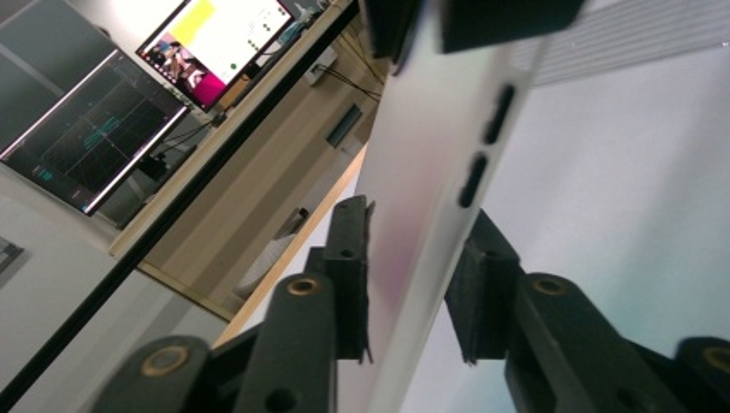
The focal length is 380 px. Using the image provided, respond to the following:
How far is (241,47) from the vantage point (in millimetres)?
1699

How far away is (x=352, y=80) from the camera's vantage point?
5.298 ft

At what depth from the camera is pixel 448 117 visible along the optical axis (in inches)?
3.32

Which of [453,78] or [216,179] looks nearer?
[453,78]

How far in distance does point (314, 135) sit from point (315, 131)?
1.6 centimetres

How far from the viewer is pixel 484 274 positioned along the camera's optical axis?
0.077 meters

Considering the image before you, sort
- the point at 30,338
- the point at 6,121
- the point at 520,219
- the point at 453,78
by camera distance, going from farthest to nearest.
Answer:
1. the point at 6,121
2. the point at 30,338
3. the point at 520,219
4. the point at 453,78

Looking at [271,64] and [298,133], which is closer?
[298,133]

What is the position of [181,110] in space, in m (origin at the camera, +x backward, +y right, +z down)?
(-1.678, -0.832, -0.432)

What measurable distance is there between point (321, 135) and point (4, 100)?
118.4cm

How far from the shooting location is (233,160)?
4.585 feet

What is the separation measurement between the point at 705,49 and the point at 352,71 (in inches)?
58.87

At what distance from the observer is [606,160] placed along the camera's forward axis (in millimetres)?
220

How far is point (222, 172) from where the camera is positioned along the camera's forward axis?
1383 mm

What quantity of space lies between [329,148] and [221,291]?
0.719m

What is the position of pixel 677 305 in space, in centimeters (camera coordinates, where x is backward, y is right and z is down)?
(-14.9, 12.5, 4.0)

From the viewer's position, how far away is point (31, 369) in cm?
90.2
